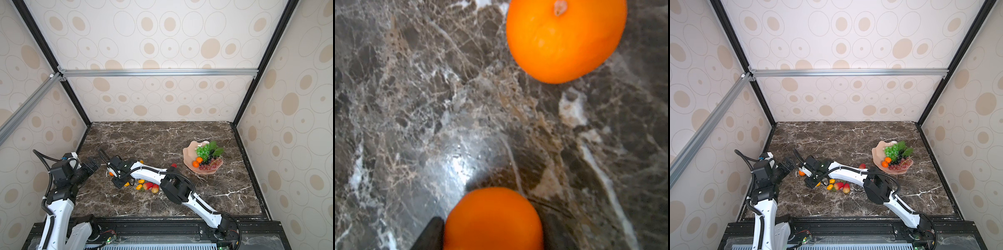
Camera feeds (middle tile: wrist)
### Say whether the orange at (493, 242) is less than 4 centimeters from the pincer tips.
Yes

